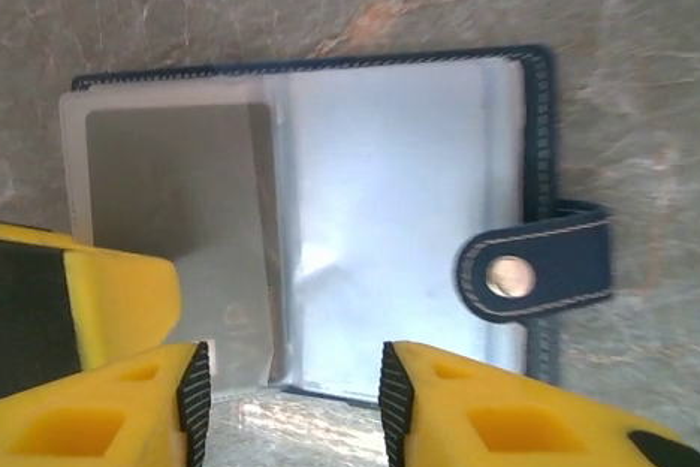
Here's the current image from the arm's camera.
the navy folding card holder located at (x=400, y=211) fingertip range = 0.076 m
